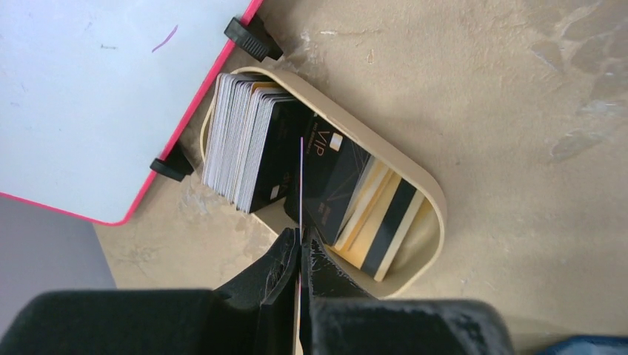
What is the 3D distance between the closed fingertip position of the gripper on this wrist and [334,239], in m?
0.102

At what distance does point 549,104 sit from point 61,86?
0.337 metres

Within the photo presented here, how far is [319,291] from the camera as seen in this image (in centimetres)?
7.6

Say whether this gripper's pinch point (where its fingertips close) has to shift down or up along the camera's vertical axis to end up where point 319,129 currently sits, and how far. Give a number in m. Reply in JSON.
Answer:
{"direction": "up", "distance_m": 0.062}

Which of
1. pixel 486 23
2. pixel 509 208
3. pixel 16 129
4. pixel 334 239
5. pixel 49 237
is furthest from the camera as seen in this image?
pixel 49 237

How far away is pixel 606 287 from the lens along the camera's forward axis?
19.6 centimetres

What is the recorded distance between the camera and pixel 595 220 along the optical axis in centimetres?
18.8

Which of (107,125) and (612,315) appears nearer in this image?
(612,315)

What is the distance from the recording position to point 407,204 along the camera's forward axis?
21.8cm

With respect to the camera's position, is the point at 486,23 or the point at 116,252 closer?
the point at 486,23

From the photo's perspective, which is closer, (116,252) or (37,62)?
(37,62)

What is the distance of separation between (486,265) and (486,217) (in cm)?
3.7

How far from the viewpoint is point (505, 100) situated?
191 mm

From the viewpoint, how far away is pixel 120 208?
0.353 meters

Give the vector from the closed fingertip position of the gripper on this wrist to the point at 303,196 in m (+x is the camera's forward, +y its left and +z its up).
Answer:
(0.100, 0.004, 0.013)

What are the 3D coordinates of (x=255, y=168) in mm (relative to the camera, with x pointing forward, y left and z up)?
(212, 42, 8)

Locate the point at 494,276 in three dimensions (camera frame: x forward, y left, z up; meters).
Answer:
(0.223, -0.124, -0.068)

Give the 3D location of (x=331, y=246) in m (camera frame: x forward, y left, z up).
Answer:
(0.251, -0.010, -0.052)

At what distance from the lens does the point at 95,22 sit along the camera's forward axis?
208 millimetres

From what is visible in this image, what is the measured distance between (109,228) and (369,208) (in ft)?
1.229

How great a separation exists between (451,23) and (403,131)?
7.2 cm

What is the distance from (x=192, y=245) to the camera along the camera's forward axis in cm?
35.9

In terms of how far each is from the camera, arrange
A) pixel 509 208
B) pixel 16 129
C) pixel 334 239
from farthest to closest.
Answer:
pixel 16 129 > pixel 334 239 > pixel 509 208

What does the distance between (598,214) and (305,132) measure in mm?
190

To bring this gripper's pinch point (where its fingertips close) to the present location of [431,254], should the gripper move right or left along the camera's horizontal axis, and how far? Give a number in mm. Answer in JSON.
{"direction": "right", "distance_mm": 79}

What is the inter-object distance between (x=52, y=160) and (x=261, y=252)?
21.4 centimetres

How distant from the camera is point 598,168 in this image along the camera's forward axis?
0.181 metres
